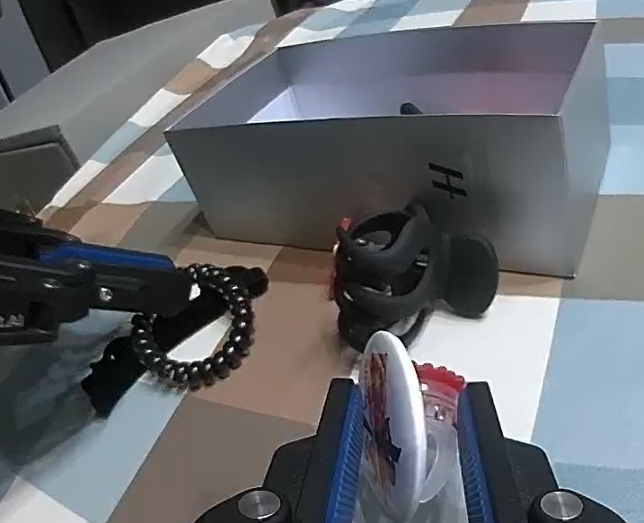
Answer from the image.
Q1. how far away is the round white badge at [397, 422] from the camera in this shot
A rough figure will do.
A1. 0.11 metres

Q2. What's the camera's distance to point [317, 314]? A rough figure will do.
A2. 0.21 metres

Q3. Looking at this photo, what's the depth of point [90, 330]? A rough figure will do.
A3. 0.26 metres

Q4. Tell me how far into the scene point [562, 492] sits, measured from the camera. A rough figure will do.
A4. 0.08 metres

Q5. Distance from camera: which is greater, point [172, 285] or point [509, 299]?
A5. point [172, 285]

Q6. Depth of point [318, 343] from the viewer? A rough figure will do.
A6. 0.20 metres

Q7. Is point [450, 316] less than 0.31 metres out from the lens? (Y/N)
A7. Y

